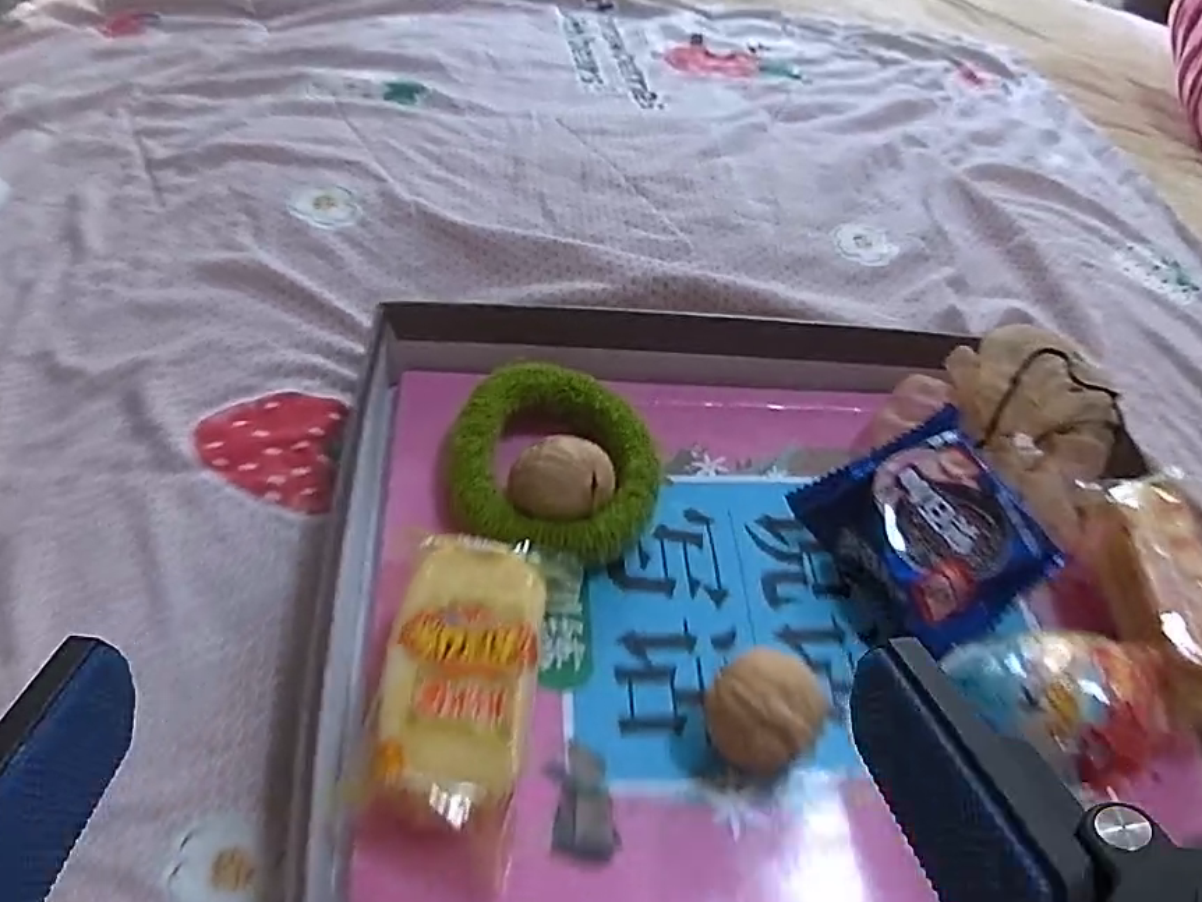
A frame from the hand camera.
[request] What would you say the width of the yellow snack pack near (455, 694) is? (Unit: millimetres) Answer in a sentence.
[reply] From the image, the width of the yellow snack pack near (455, 694) is estimated at 39 mm.
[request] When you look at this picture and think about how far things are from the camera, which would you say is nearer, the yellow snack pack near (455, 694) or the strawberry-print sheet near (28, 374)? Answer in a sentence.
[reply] Checking the yellow snack pack near (455, 694) against the strawberry-print sheet near (28, 374), the one with less depth is the yellow snack pack.
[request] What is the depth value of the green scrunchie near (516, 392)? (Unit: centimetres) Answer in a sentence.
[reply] The camera is separated from the green scrunchie near (516, 392) by 29.8 cm.
